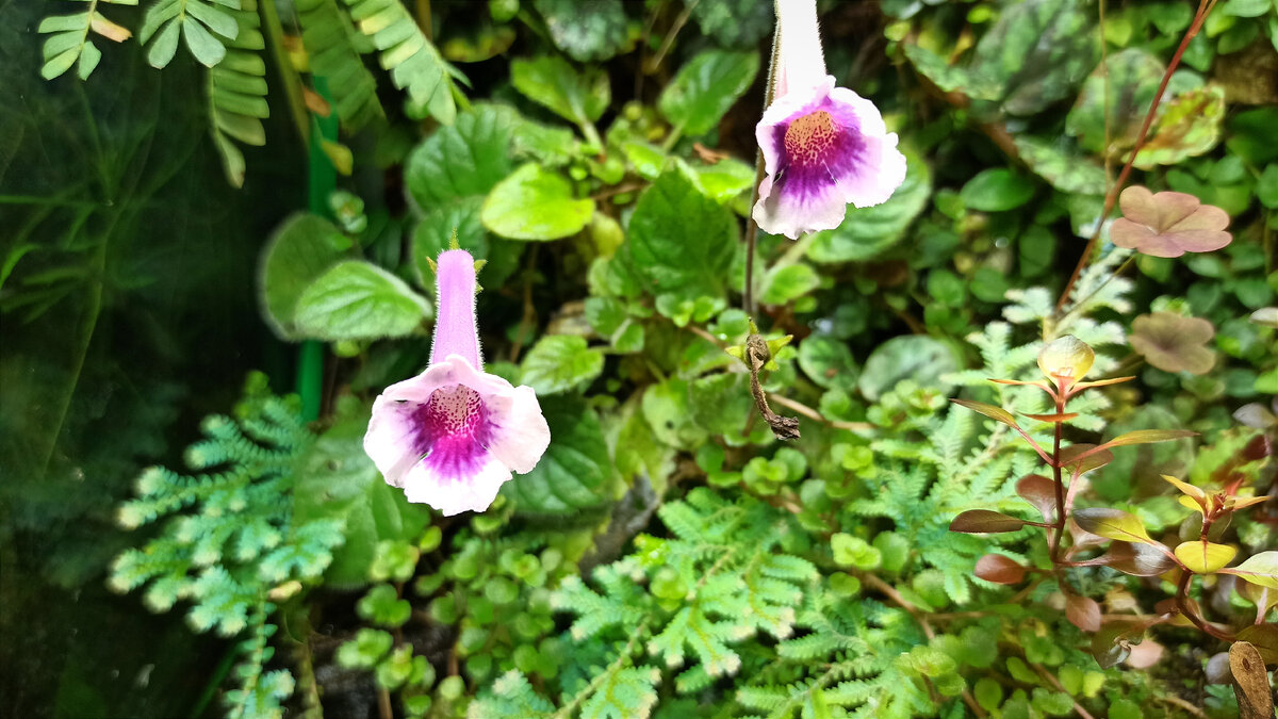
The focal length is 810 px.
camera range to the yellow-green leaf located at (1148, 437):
8.8 cm.
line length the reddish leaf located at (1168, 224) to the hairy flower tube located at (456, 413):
9.7 cm.
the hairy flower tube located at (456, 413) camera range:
10.4 cm.
